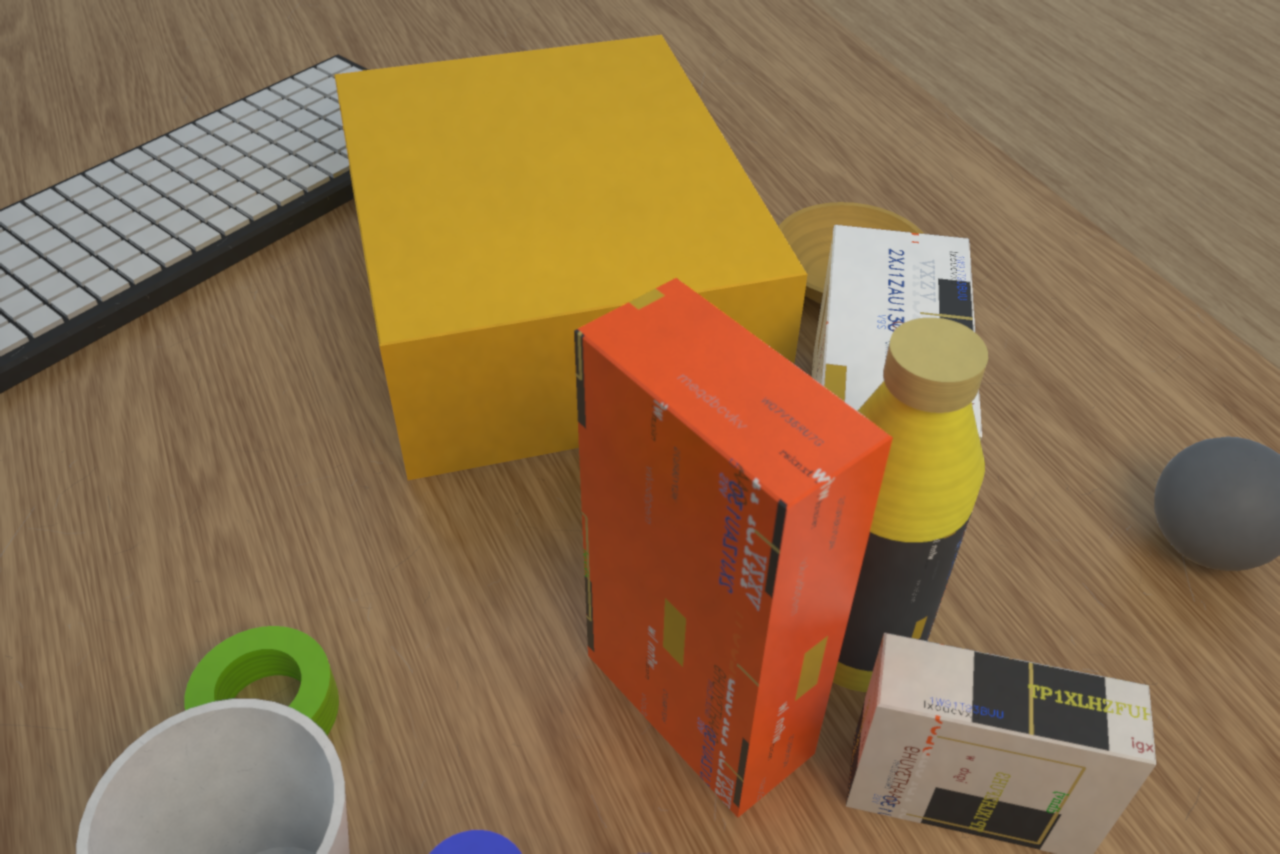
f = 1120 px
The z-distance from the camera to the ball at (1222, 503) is 45.0cm.
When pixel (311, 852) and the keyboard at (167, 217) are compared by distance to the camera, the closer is pixel (311, 852).
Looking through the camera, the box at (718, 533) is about 31.5cm away.
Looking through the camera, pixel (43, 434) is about 53.5cm away.
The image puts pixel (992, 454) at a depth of 53.2cm.
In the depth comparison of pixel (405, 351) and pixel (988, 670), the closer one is pixel (988, 670).
